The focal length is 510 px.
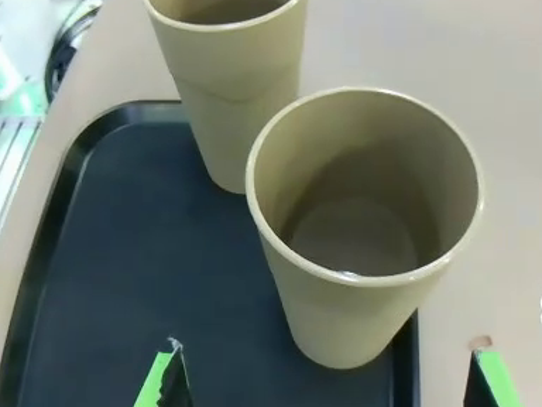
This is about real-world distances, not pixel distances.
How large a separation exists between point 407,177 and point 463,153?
0.044 m

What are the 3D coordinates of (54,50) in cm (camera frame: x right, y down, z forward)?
(-29.2, -20.4, 62.2)

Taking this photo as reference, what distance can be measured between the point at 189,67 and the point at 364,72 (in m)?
0.218

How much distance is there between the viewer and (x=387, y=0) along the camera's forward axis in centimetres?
47.7

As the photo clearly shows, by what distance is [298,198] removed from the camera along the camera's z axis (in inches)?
9.64

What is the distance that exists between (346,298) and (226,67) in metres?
0.132

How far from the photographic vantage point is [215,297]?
323 mm

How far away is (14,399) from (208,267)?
0.160 meters

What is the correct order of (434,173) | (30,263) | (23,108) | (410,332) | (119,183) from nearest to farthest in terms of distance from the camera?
(434,173) < (410,332) < (30,263) < (119,183) < (23,108)

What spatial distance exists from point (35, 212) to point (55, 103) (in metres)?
0.114

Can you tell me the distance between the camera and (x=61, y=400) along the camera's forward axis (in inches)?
11.50

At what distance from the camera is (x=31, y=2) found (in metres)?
0.570

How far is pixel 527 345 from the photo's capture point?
0.956 feet

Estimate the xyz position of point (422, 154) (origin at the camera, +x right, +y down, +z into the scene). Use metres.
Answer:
(0.063, -0.020, 0.204)

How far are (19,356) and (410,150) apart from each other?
0.275 metres

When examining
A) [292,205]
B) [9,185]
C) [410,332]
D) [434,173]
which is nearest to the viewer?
[434,173]

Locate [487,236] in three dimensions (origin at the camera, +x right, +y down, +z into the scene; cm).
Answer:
(15.1, 2.3, 33.5)

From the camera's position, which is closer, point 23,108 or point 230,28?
point 230,28

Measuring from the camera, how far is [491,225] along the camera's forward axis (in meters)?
0.339

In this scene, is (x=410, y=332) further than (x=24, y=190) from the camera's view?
No

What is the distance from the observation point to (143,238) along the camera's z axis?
35.0cm

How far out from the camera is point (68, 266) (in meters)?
0.342

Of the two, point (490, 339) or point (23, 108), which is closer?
point (490, 339)
